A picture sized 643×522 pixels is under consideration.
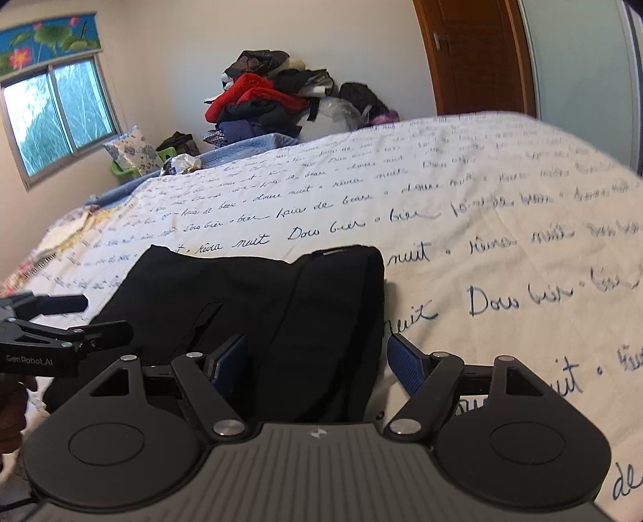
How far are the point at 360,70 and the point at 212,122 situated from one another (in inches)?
49.57

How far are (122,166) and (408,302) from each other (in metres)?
2.917

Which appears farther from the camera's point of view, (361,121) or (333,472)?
(361,121)

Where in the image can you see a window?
(56,117)

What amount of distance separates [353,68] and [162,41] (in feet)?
6.614

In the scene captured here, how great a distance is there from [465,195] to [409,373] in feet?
0.876

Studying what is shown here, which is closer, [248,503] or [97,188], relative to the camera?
[248,503]

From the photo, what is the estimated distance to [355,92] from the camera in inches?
78.93

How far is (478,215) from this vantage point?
26.8 cm

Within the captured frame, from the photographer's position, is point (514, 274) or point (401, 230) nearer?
point (514, 274)

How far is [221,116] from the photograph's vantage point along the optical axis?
6.361 feet

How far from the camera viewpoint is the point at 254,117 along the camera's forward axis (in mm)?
1788

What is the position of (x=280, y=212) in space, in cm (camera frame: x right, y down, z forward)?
(-5.8, -8.0, 40.5)

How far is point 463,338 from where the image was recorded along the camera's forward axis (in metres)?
0.168

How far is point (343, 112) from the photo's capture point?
6.155 ft

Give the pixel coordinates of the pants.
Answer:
(249, 297)

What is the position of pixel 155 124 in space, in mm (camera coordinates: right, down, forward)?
(-1807, -1578, 2601)

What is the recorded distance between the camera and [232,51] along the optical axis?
6.820 feet

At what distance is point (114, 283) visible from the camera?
1.245 ft
